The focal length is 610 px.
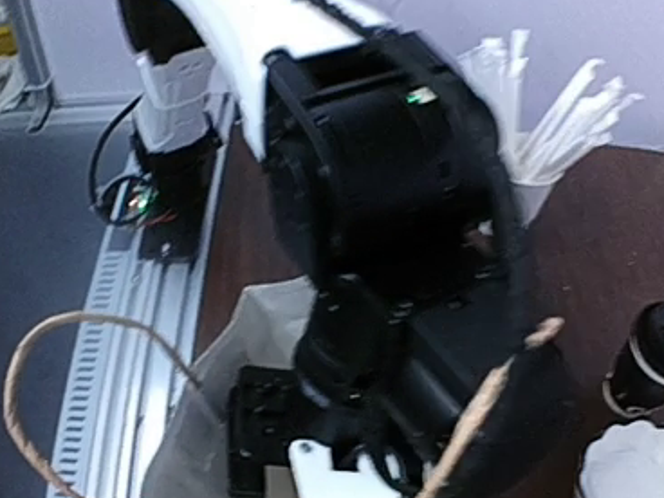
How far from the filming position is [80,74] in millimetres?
834

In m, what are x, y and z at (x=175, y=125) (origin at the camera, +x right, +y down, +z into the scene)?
(-0.145, -0.115, 0.551)

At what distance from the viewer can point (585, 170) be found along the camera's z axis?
806mm

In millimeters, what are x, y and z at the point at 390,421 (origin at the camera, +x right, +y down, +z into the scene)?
(25, 75, 259)

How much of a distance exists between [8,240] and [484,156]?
2.166 ft

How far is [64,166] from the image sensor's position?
776 millimetres

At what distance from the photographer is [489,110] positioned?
219mm

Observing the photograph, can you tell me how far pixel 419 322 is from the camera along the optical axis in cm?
20.5

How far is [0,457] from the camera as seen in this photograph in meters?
0.52

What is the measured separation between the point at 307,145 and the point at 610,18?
2.429 ft

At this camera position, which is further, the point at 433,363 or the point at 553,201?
the point at 553,201

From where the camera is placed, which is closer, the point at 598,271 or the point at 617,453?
the point at 617,453

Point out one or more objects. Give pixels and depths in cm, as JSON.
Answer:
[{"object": "takeout coffee", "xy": [661, 359], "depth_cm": 48.0}, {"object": "white fluted dish", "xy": [645, 491], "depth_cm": 50.0}]

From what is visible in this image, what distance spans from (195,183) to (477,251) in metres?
0.53

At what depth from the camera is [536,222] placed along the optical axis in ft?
2.41

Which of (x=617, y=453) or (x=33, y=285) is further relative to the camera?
(x=33, y=285)

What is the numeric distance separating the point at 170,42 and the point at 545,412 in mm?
339

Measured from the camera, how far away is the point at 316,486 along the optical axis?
0.874 feet
